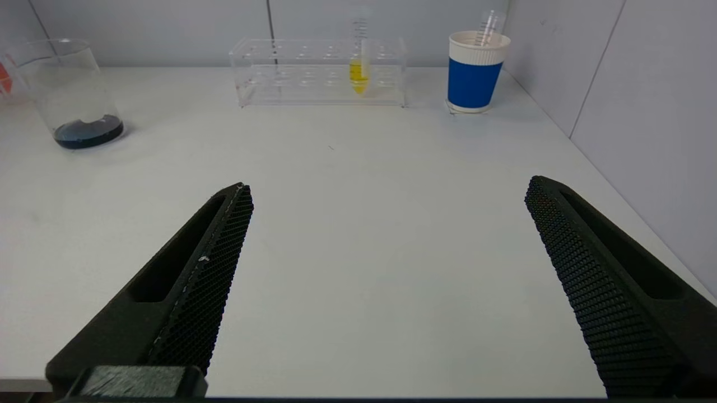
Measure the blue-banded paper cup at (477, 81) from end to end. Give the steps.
True size ≈ 9.0 cm
Endpoints: (477, 112), (479, 45)
Apparent size = √((479 - 477)² + (112 - 45)²) = 67 px
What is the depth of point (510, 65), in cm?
62.7
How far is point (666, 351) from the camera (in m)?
0.066
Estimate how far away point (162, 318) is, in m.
0.072
